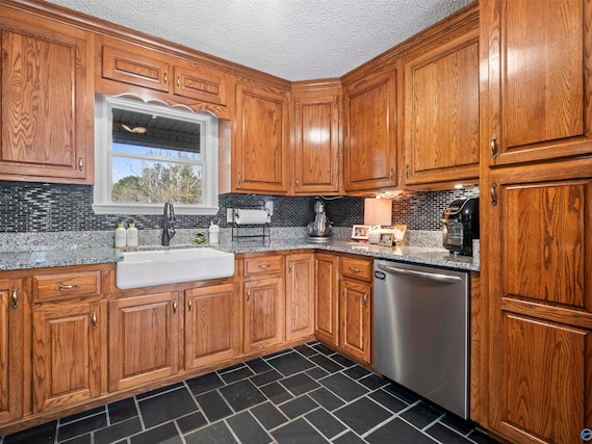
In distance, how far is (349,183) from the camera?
2.75 metres

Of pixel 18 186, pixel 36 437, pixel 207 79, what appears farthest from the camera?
pixel 207 79

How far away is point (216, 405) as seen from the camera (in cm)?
180

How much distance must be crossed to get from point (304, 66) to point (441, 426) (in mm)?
2683

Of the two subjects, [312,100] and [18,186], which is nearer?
[18,186]

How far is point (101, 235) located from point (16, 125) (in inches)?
32.7

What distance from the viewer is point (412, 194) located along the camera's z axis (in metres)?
2.57

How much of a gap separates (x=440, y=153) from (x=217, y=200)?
6.00 feet

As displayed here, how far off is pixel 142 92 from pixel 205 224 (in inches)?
44.3

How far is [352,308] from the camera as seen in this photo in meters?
2.34

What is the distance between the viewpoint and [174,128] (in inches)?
101

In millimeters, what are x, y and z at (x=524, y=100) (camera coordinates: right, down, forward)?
(1040, -554, 1394)

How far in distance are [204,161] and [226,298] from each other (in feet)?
4.14

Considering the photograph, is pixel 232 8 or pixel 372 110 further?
pixel 372 110

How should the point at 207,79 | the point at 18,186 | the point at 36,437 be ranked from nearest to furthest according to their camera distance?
the point at 36,437
the point at 18,186
the point at 207,79

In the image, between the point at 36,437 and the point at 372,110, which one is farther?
the point at 372,110

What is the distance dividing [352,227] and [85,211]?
91.2 inches

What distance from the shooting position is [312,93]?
2845 millimetres

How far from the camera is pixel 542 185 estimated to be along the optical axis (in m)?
1.34

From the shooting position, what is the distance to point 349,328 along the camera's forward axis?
2360 millimetres

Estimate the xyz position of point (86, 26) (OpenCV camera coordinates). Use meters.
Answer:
(-1.34, -1.25, 1.90)

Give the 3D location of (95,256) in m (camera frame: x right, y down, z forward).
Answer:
(-1.19, 0.20, 1.76)

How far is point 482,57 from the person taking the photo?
1556mm
